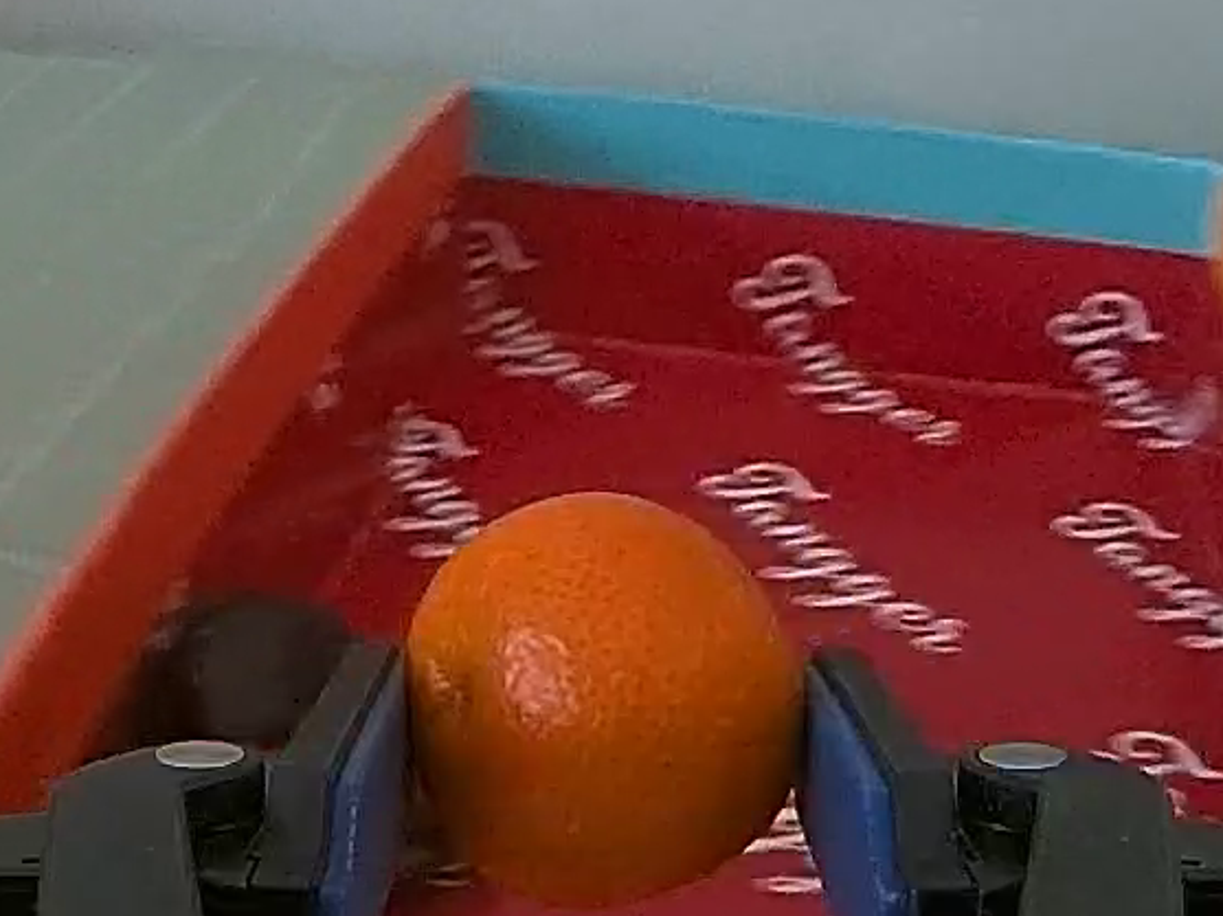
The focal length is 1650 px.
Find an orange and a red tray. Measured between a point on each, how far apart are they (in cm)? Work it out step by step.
Orange: at (607, 697), depth ≈ 12.5 cm
Red tray: at (1184, 510), depth ≈ 31.3 cm
Gap across the image ≈ 11.5 cm
Depth gap = 31.3 − 12.5 = 18.8 cm
Total distance = √(gap across the image² + depth gap²) = √(11.5² + 18.8²) = 22.0 cm
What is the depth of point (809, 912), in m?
0.218
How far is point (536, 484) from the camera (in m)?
0.315
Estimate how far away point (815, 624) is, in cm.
27.7
